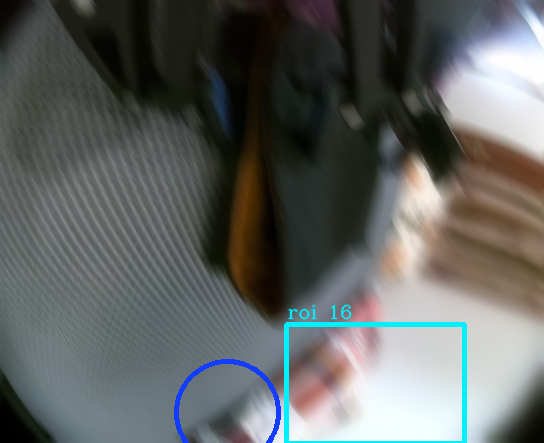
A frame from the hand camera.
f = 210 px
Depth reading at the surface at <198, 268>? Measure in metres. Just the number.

0.133

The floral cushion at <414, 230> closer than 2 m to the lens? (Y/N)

Y.

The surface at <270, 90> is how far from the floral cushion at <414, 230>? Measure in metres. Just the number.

1.009

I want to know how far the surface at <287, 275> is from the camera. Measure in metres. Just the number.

0.114

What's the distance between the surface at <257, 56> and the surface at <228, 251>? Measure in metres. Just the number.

0.119

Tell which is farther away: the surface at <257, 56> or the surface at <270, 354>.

surface at <270, 354>

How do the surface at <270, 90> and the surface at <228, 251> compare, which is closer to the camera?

surface at <270, 90>

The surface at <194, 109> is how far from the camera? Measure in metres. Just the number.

0.071

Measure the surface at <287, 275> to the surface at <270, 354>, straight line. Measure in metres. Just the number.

0.230

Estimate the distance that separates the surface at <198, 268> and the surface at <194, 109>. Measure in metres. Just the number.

0.102

